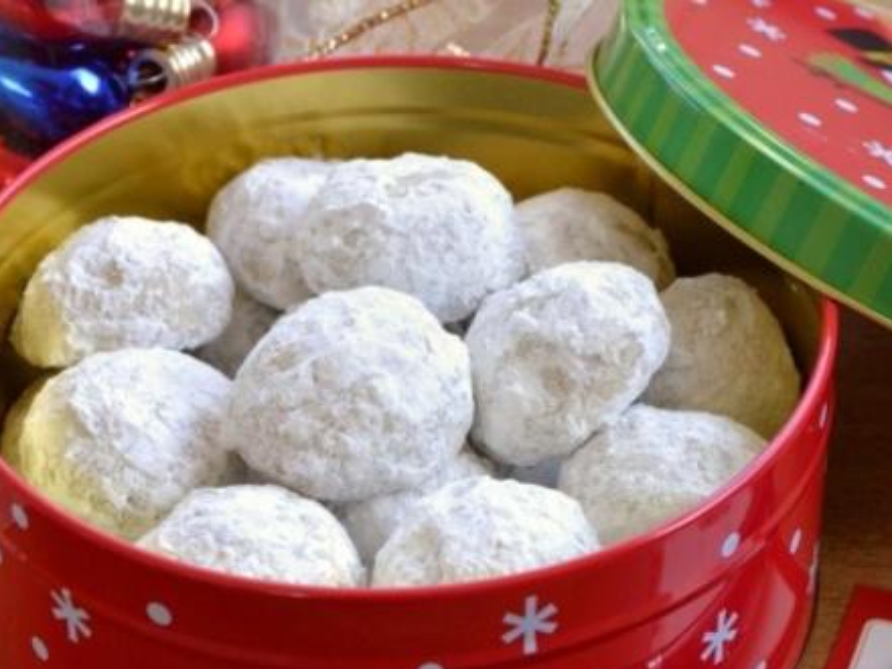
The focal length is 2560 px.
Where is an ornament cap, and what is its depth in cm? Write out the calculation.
Position in the image: (173, 65)
Edges: (130, 76), (215, 53)
Span in the image = √((215 - 130)² + (76 - 53)²) = 88 px
Actual span ≈ 1.7 cm
Distance = focal length · actual span / span in the image = 2560 · 1.7 / 88 = 49.5 cm
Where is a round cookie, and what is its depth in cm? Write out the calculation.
Position in the image: (353, 396)
Edges: (226, 428), (469, 367)
Span in the image = √((469 - 226)² + (428 - 367)²) = 251 px
Actual span ≈ 4.0 cm
Distance = focal length · actual span / span in the image = 2560 · 4.0 / 251 = 40.8 cm
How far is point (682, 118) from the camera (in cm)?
44.2
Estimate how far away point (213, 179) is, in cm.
47.9
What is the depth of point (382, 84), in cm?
47.6
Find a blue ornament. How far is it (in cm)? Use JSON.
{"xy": [47, 88], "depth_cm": 49.1}
